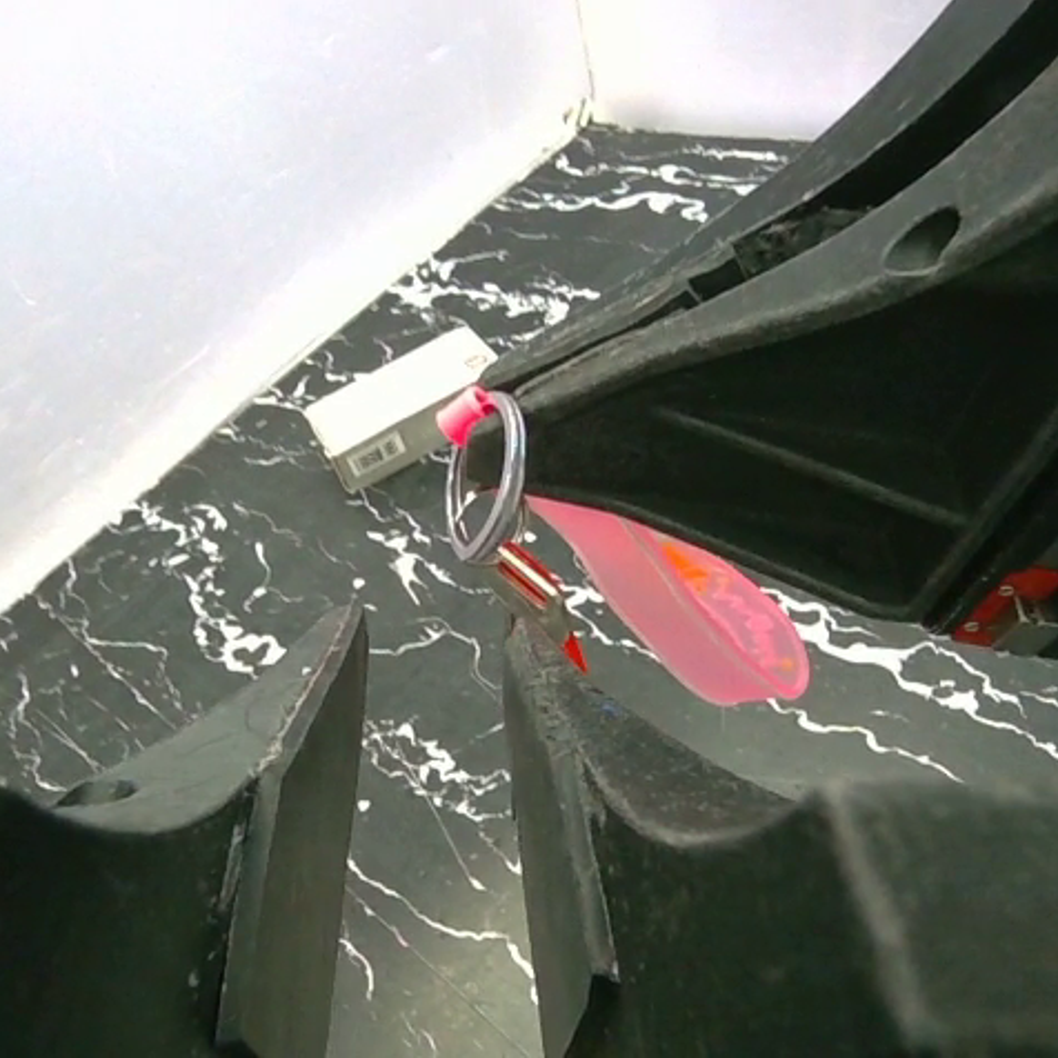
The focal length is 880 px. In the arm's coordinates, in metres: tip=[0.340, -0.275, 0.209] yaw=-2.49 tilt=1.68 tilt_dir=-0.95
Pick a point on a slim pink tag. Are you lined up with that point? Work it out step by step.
Slim pink tag: at (681, 603)
Going straight down, the gripper lands at: (606, 1018)
Gap right in the image: about 0.044 m
Gap up in the image: about 0.027 m
Image right, in the arm's axes = (cos(yaw), sin(yaw)) = (cos(-2.49), sin(-2.49)) = (-0.795, -0.606)
Image up, in the arm's axes = (-sin(yaw), cos(yaw)) = (0.606, -0.795)
Move = gap right * image right + gap up * image up = 0.044 * (-0.795, -0.606) + 0.027 * (0.606, -0.795) = (-0.019, -0.048) m
Target = tip + move = (0.340, -0.275) + (-0.019, -0.048) = (0.321, -0.323) m
Distance to move = sqrt((-0.019)^2 + (-0.048)^2) = 0.052 m
Lined up (within 0.02 m)? 0.052 >= 0.02, so no
